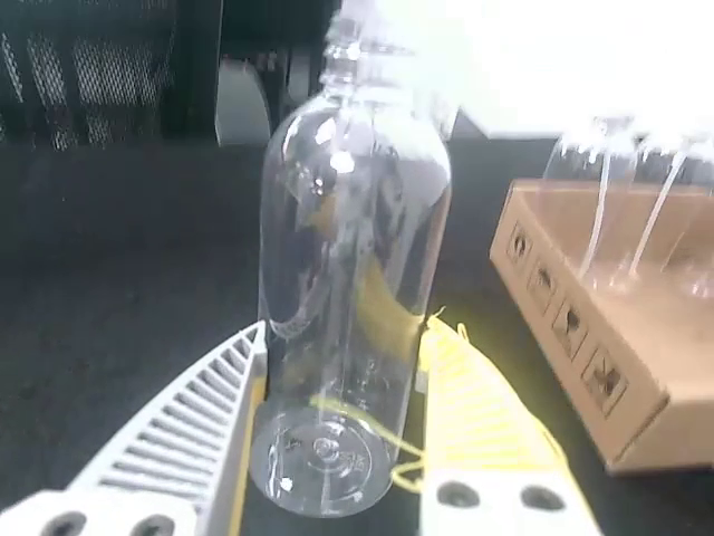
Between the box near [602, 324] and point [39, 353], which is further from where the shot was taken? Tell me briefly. Looks like point [39, 353].
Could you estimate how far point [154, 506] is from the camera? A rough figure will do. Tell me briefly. Around 0.07m.
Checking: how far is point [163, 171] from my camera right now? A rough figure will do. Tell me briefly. Around 0.45m.
